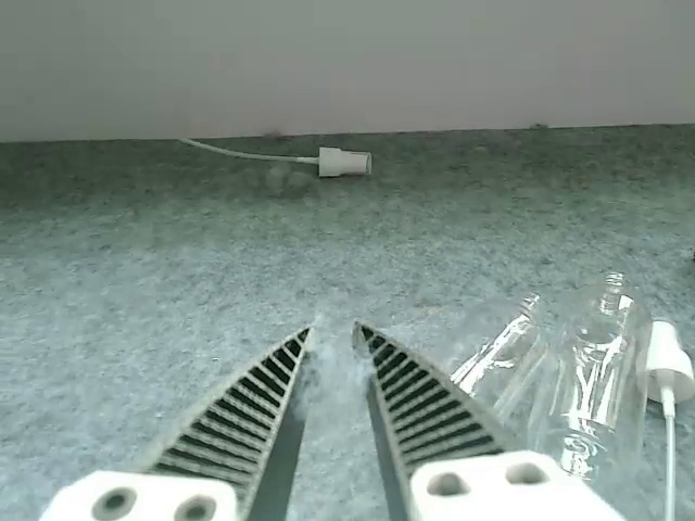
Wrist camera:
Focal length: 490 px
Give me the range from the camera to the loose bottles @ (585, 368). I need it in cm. about 24.6 centimetres
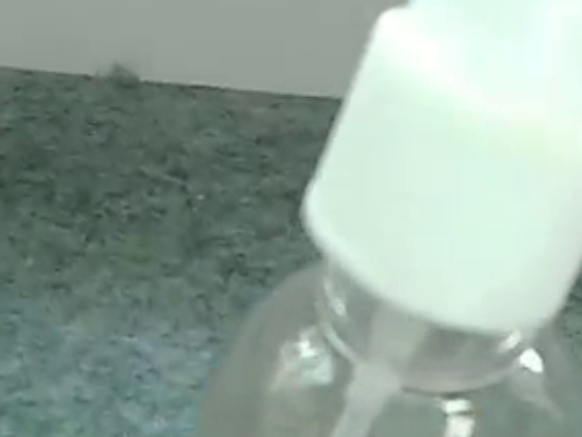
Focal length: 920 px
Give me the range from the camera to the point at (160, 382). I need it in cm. about 20.8 centimetres
